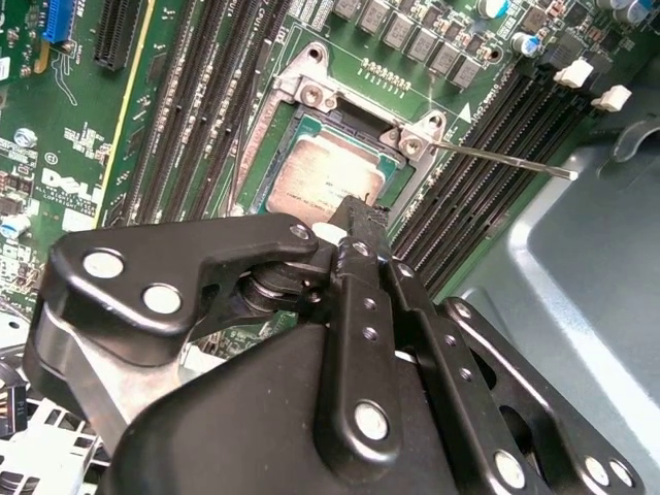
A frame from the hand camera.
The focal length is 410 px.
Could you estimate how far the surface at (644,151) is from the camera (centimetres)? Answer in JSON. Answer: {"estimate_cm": 15.5}
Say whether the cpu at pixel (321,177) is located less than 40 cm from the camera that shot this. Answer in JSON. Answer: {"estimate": true}
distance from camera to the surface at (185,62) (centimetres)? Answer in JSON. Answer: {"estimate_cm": 15.3}
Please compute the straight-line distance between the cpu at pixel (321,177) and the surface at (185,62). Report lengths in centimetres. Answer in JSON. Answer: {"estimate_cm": 6.8}
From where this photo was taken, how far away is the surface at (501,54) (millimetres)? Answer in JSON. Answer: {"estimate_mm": 157}
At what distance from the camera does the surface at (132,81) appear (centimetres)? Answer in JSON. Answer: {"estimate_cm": 12.6}
